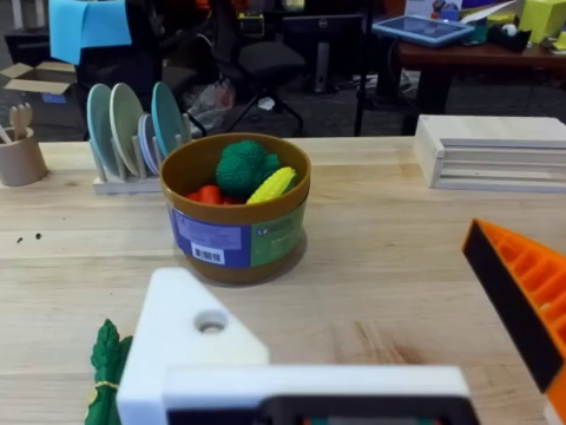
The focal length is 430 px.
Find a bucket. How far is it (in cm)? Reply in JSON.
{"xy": [238, 240], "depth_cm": 36.5}
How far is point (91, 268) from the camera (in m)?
0.43
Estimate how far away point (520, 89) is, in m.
3.20
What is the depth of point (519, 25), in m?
1.46
